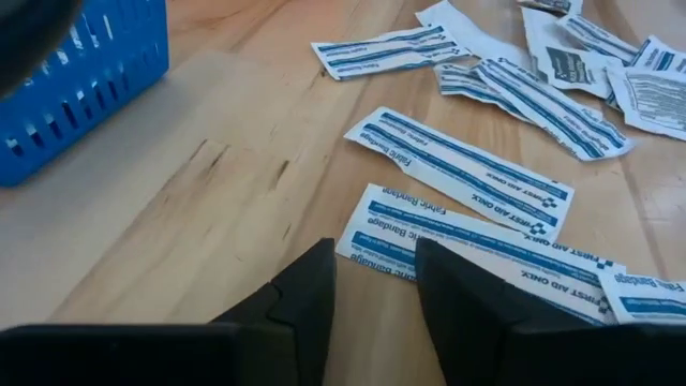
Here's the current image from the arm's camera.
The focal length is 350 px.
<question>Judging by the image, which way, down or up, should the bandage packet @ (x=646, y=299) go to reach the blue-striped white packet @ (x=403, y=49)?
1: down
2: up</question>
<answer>2</answer>
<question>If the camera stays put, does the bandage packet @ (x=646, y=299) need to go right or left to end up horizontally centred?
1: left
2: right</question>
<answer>1</answer>
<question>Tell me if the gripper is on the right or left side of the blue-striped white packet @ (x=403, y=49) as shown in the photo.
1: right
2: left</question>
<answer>2</answer>
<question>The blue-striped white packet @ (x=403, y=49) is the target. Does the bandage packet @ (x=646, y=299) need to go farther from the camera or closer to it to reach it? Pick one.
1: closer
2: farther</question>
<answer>2</answer>
